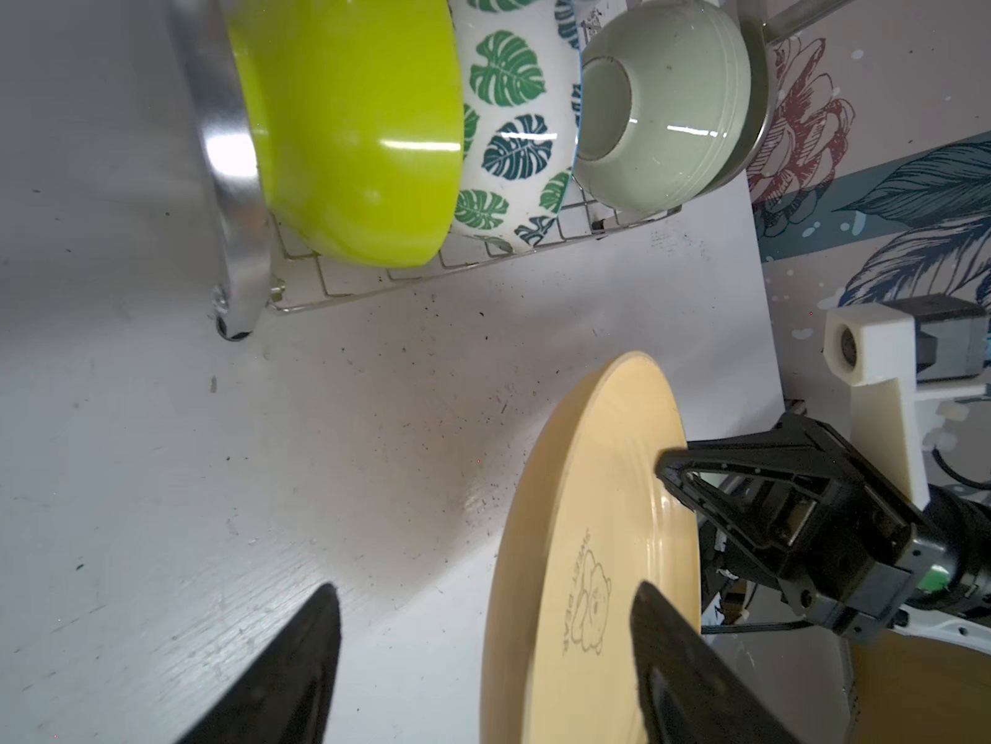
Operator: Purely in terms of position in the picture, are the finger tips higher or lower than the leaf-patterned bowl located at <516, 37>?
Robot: In the picture, the finger tips appear lower than the leaf-patterned bowl located at <516, 37>.
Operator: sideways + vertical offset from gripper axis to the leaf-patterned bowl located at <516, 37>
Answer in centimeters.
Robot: It's 1.4 cm to the right and 11.7 cm up in the gripper's frame.
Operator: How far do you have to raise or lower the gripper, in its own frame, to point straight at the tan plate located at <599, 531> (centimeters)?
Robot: The up/down move of the end effector in its own frame that lines it up with the tan plate located at <599, 531> is 7.2 cm down.
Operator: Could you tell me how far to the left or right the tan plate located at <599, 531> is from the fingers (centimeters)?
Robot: About 5.8 cm to the right.
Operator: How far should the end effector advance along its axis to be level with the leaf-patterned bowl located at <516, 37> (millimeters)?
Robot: Around 115 mm to go.
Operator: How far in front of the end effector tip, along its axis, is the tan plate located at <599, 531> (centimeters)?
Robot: Approx. 8.6 cm.
